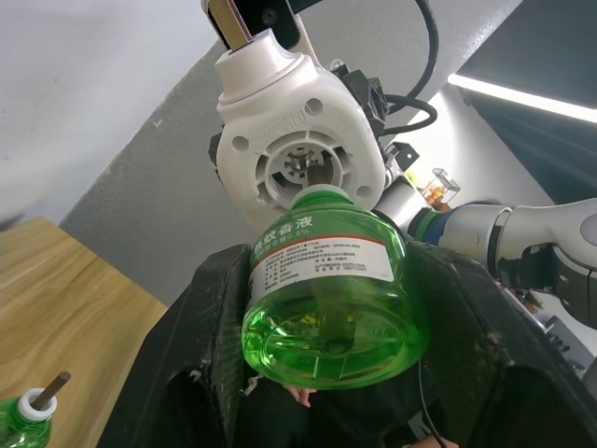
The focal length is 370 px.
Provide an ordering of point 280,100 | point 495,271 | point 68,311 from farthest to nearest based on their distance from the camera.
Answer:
point 68,311
point 495,271
point 280,100

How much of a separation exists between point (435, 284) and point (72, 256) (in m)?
0.496

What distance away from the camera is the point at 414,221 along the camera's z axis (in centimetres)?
34.4

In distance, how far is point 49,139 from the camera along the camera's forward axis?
420mm

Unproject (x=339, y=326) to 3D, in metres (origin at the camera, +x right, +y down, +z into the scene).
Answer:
(0.009, 0.023, 0.079)

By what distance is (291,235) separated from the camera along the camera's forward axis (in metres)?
0.084

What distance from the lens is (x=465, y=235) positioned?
29.2cm

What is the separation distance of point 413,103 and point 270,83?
0.204m

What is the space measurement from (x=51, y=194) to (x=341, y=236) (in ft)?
1.959

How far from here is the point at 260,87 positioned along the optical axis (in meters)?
0.113

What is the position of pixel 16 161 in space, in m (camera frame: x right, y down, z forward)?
(-0.302, -0.063, 0.394)

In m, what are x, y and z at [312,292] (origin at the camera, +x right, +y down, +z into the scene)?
(0.003, 0.015, 0.075)

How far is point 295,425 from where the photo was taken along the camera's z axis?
0.834m

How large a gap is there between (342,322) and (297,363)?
1.8 cm

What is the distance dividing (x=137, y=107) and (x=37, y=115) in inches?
9.09

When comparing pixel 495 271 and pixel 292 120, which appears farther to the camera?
pixel 495 271

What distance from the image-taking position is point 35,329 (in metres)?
0.338

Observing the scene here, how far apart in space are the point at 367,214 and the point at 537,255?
0.735 feet

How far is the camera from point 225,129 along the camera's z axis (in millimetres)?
121

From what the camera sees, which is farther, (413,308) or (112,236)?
(112,236)

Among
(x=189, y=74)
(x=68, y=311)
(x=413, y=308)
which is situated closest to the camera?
(x=413, y=308)

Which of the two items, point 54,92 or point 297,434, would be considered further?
point 297,434

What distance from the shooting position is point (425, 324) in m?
0.079
